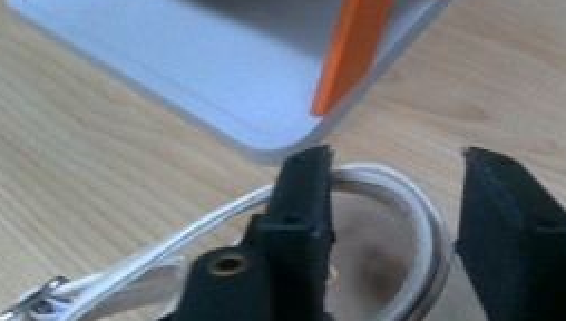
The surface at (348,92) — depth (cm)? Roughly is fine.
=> around 23cm
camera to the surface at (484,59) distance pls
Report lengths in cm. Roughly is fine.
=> around 24cm
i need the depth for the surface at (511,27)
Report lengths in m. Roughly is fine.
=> around 0.25m
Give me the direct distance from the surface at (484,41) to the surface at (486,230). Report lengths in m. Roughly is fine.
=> around 0.19m
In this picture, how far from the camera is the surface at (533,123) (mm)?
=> around 213mm
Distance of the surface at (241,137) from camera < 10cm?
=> no
